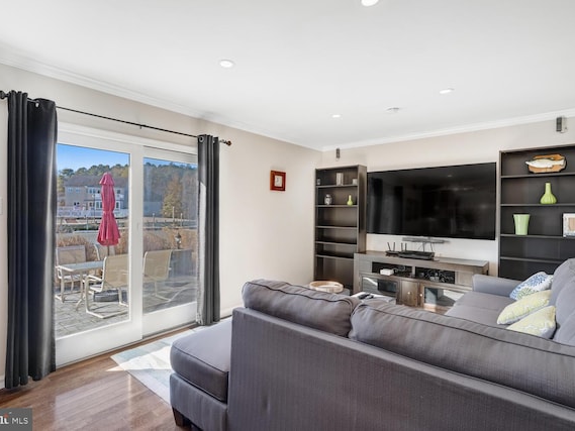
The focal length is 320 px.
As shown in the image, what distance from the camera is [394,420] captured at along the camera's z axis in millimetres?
1067

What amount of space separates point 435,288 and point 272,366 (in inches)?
125

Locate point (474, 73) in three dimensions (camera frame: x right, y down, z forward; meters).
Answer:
(1.51, -1.16, 2.61)

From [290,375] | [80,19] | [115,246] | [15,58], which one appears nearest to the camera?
[290,375]

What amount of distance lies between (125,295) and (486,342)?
3.06 m

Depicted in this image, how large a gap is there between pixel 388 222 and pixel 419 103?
6.12ft

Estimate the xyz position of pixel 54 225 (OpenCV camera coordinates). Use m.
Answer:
(-1.82, 0.08, 2.49)

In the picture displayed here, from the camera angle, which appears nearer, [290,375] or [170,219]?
[290,375]

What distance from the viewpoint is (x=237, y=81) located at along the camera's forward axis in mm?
2795

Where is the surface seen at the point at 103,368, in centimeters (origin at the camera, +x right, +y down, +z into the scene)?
(-150, 125, 261)

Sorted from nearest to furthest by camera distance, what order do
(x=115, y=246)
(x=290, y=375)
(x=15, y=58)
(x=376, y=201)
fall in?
(x=290, y=375)
(x=15, y=58)
(x=115, y=246)
(x=376, y=201)

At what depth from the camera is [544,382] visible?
89 centimetres

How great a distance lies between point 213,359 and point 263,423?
0.45 metres

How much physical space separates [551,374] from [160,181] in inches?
130

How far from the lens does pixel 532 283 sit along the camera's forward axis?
8.70 feet

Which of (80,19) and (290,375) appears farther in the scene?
(80,19)

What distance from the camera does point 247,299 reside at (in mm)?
1622

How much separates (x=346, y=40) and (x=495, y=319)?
226 cm

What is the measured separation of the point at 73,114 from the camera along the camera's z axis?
2667mm

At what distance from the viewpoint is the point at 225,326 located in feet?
6.96

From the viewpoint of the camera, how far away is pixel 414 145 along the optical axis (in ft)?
15.2

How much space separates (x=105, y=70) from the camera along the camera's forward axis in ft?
8.45
